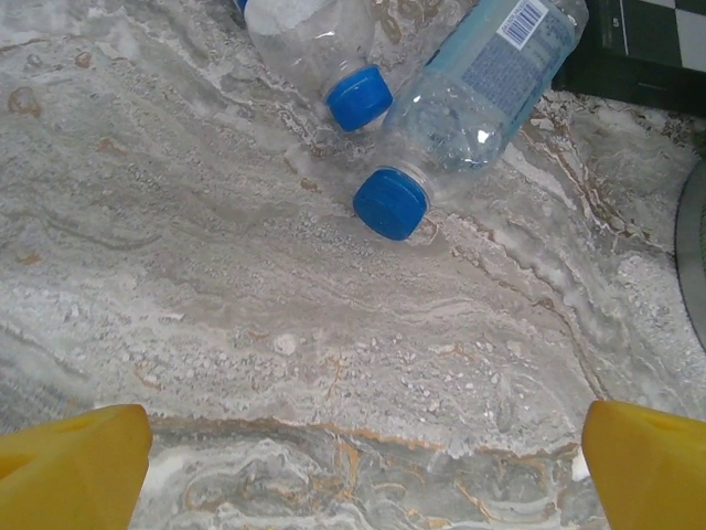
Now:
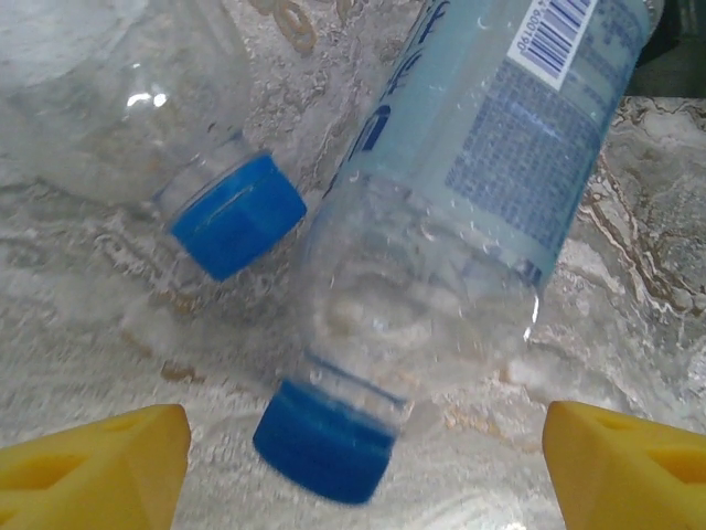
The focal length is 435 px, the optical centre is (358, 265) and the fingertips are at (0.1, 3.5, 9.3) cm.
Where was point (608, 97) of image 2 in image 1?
[547, 59]
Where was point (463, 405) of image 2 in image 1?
[463, 246]
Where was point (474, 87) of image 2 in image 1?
[479, 42]
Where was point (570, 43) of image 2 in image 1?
[528, 32]
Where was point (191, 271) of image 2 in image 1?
[322, 137]
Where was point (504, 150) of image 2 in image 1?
[490, 70]
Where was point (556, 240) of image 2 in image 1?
[514, 114]
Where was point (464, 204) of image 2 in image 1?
[469, 88]
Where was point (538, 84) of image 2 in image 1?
[510, 46]
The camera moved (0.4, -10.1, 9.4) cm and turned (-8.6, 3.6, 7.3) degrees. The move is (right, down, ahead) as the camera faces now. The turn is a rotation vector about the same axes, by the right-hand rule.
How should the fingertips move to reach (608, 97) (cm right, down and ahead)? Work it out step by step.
Same point in image 1: (547, 59)
Lens distortion: small
Corrected for the turn = (547, 59) rotated by (8.6, -3.6, -7.3) degrees = (497, -44)
Shift in y = -44 - 97 = -141 px
Pixels from centre = -44 - 265 = -309 px
Depth = (focal length × move down - pixels from centre × move ahead) / shift = (435 × (-10.1) - (-309) × 9.4) / (-141) = (-4393.5 - (-2904.6)) / (-141) = -1488.9 / (-141) = 10.6 cm
Right of the camera ≈ 6.2 cm
Down from the camera ≈ -4.2 cm
Offset = (right, down, depth) - fingertips = (6.2, -4.2, 10.6) - (0.1, 3.5, 9.3) = (6.1, -7.7, 1.3) cm
Between the fingers? no
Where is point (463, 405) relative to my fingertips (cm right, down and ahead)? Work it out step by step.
Same point in image 1: (463, 246)
Lens distortion: small
Corrected for the turn = (463, 246) rotated by (8.6, -3.6, -7.3) degrees = (429, 169)
Shift in y = 169 - 405 = -236 px
Pixels from centre = 169 - 265 = -96 px
Depth = (focal length × move down - pixels from centre × move ahead) / shift = (435 × (-10.1) - (-96) × 9.4) / (-236) = (-4393.5 - (-902.4)) / (-236) = -3491.1 / (-236) = 14.8 cm
Right of the camera = (x - centre x) × depth / focal length = (463 - 358) × 14.8 / 435 = 3.6 cm
Down from the camera = (y - centre y) × depth / focal length = (405 - 265) × 14.8 / 435 = 4.8 cm
Offset = (right, down, depth) - fingertips = (3.6, 4.8, 14.8) - (0.1, 3.5, 9.3) = (3.5, 1.3, 5.5) cm
Between the fingers? no
